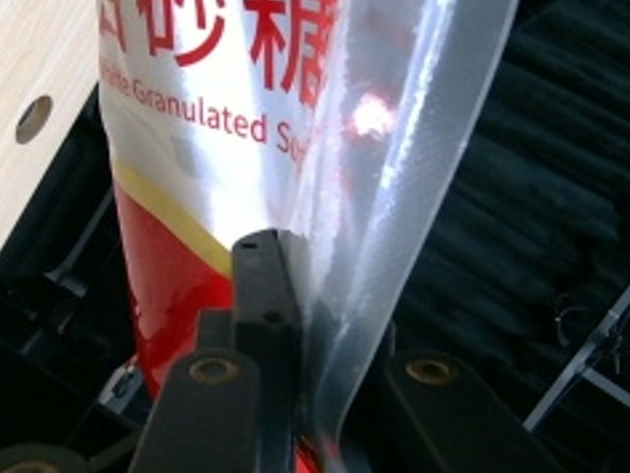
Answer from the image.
viewer distance to the spot at (569, 212): 2.39 m.
3D distance between the spot at (372, 252) and the spot at (577, 145): 2.53 m.
estimated 3D distance, the spot at (174, 159) to the spot at (569, 212): 2.47 m.
the spot at (500, 212) depth estimate: 2.40 m.
front-most of the spot at (412, 57), the spot at (577, 145): The spot at (412, 57).
closest to lens, the spot at (372, 252) or the spot at (174, 159): The spot at (372, 252).
the spot at (601, 60) depth value: 2.37 m.
